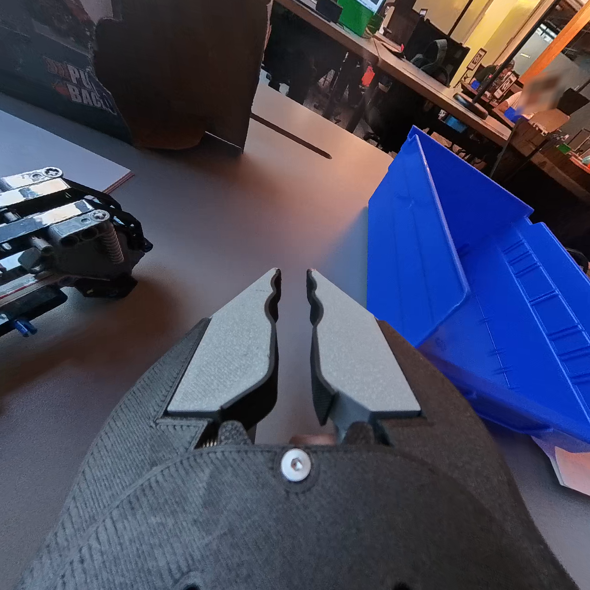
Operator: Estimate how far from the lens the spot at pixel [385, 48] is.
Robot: about 1.54 m
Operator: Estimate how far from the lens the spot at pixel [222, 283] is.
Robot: about 0.20 m
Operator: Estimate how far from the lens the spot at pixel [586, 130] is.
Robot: about 3.75 m
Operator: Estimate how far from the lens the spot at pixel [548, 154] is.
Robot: about 1.63 m
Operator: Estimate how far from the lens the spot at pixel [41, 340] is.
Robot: about 0.13 m
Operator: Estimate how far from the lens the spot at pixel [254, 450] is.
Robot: about 0.05 m
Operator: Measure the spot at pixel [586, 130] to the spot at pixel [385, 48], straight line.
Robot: about 4.55 m
